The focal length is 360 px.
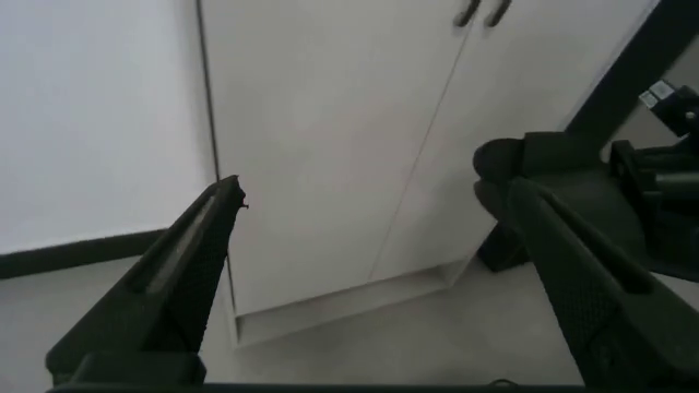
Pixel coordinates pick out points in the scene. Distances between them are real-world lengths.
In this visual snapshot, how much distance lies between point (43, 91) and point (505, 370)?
0.904m

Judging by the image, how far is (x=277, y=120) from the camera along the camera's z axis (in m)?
0.305

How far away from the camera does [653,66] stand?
445 millimetres

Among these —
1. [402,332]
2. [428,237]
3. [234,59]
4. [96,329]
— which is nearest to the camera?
[96,329]

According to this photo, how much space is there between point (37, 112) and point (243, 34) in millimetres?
398

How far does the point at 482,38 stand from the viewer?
330 mm

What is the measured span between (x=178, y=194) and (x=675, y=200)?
2.189ft

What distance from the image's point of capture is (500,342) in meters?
0.756

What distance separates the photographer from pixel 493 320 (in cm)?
78.6

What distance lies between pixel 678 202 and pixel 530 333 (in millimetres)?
613

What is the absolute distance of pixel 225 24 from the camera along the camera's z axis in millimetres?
233

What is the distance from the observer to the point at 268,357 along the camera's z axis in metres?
0.644

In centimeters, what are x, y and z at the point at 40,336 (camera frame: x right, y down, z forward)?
(-51.0, 22.9, 58.6)

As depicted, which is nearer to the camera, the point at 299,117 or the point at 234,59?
the point at 234,59

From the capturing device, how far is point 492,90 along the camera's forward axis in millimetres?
384

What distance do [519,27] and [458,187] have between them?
221 mm

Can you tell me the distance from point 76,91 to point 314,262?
1.270ft

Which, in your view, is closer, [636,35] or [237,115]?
[237,115]

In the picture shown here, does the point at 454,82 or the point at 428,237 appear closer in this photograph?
the point at 454,82

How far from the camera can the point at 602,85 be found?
18.11 inches

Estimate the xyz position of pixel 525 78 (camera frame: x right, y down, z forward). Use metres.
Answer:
(0.202, -0.137, 0.392)

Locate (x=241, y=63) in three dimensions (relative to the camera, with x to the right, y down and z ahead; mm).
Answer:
(-76, -99, 257)

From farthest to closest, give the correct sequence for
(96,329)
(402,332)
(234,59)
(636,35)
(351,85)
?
(402,332) → (636,35) → (351,85) → (234,59) → (96,329)
